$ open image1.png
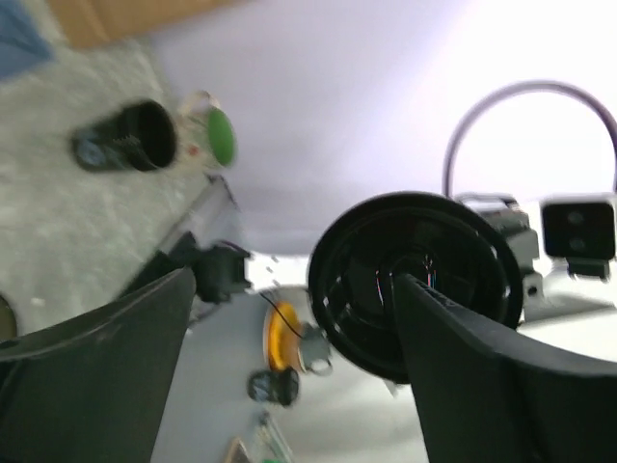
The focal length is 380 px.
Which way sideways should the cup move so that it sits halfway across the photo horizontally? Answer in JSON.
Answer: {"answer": "right"}
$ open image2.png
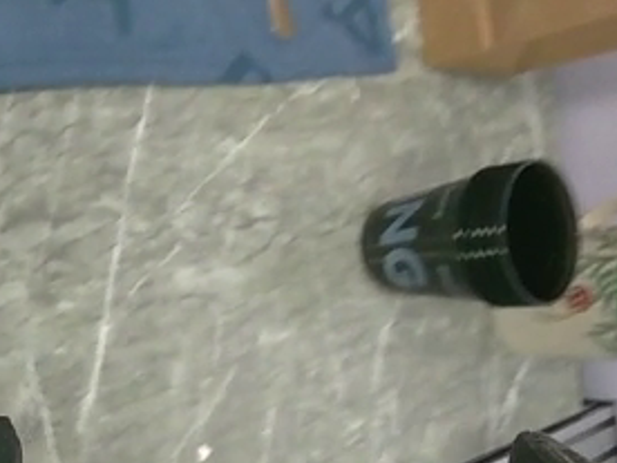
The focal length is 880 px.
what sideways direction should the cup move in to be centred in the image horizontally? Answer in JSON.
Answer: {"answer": "left"}
